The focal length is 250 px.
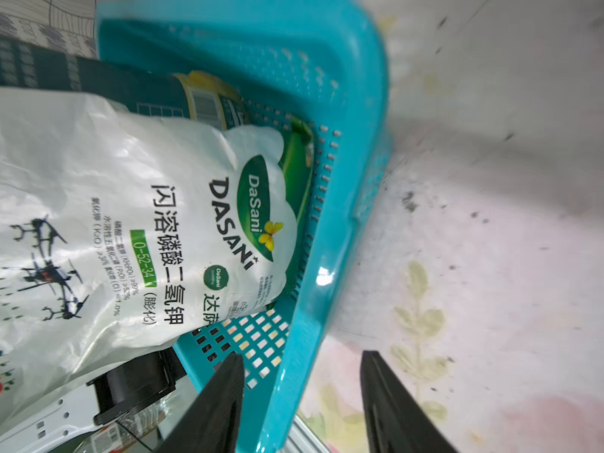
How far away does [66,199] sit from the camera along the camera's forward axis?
147 mm

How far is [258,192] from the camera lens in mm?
185

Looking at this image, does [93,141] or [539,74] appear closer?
[539,74]

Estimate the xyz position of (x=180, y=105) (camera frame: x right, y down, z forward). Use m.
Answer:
(-0.096, -0.089, 0.197)

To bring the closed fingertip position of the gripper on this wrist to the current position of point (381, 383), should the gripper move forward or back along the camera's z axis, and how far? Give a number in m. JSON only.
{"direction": "back", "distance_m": 0.019}

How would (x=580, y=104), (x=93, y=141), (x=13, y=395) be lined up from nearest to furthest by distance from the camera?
(x=580, y=104)
(x=93, y=141)
(x=13, y=395)

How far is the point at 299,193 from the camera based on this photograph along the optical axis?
0.673ft

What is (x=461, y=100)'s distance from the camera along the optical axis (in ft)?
0.483

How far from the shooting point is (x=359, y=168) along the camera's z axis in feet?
0.272

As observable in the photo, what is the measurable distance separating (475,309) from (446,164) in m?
0.087

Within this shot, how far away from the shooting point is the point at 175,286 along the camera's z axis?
0.625ft

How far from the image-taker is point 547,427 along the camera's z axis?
0.147m

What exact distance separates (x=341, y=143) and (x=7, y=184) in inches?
6.96

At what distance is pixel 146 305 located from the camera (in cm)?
18.6

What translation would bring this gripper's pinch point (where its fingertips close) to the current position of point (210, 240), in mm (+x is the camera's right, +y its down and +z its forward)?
(-64, -40, 83)

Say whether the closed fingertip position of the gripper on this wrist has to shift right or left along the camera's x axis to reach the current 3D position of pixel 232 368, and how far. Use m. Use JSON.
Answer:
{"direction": "left", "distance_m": 0.023}

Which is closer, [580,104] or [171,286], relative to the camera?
[580,104]

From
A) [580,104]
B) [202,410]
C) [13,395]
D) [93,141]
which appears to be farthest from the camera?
[13,395]

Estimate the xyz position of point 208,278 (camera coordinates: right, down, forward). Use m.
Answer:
(-0.072, 0.037, 0.195)

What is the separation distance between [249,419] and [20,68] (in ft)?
0.847

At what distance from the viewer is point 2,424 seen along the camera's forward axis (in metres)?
0.166

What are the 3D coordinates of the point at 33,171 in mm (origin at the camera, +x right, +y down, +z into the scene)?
(-147, -28, 136)

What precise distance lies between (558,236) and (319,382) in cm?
23.5

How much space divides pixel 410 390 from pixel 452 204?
0.139 m

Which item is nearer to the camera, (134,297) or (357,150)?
(357,150)

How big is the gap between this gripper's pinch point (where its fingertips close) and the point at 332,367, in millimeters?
183

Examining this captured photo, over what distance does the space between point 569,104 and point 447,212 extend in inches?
2.77
